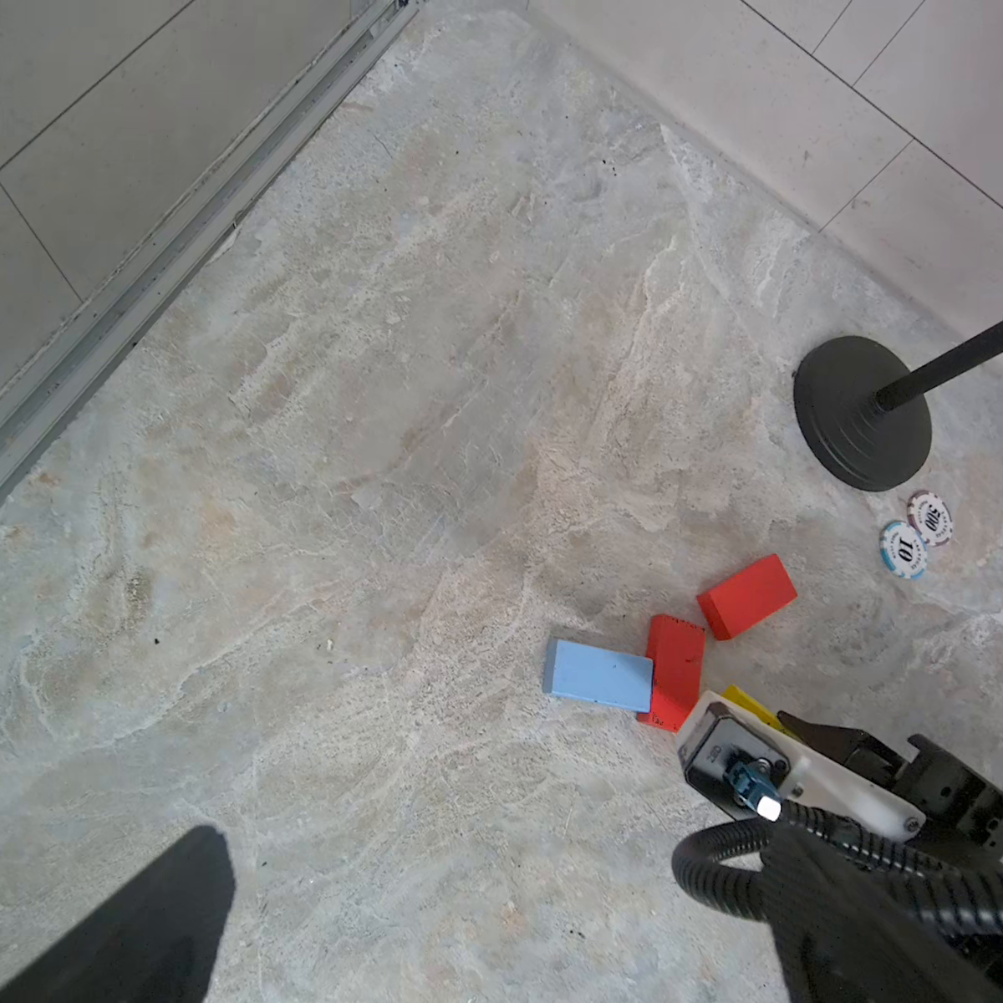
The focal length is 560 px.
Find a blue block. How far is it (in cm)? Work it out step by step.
Position in the image: (586, 674)
Endpoints: (545, 665), (652, 685)
Apparent span = √((652 - 545)² + (685 - 665)²) = 109 px
Physical span ≈ 6.2 cm
Distance from the camera = focal length × physical span / apparent span = 560 × 6.2 / 109 = 31.9 cm
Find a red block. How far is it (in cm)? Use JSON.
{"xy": [759, 590], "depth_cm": 34.6}
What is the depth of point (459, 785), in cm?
28.8
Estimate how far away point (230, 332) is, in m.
0.314
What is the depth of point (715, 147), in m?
0.443
